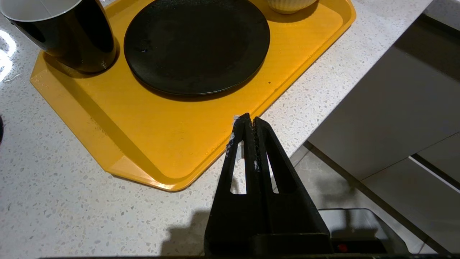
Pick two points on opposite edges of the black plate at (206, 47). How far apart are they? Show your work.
True size ≈ 19.6 cm
Edge pixels: (124, 47), (268, 47)
Apparent size = 268 − 124 = 144 px
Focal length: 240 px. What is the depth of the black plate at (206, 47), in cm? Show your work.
Depth = focal length × true size ÷ apparent size = 240 × 19.6 ÷ 144 = 32.7 cm
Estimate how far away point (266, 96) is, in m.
0.305
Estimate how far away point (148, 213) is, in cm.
24.7
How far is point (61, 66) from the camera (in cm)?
32.4
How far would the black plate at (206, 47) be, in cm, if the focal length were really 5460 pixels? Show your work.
Depth = focal length × true size ÷ apparent size = 5460 × 19.6 ÷ 144 = 743.2 cm
